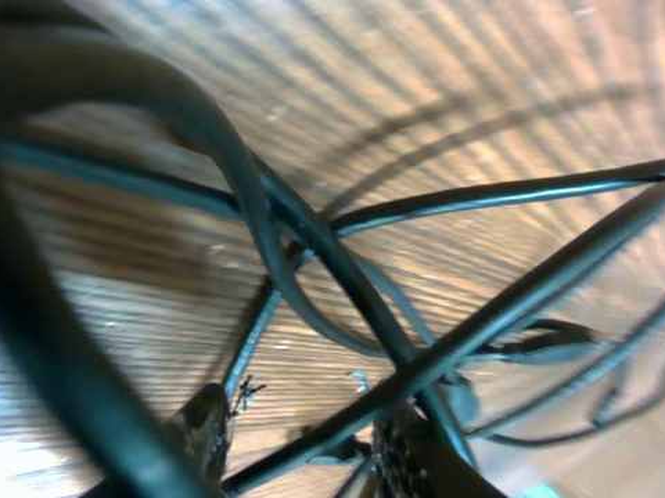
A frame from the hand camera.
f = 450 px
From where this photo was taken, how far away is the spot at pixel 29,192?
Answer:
6.6 centimetres
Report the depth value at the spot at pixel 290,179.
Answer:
9.0 centimetres
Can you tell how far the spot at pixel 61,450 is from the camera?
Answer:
11.0 centimetres
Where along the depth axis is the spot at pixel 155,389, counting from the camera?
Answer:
11.3 centimetres
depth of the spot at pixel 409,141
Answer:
9.9 centimetres
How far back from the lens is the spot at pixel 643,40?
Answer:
11.5 centimetres
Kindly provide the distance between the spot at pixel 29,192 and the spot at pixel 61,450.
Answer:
7.8 centimetres
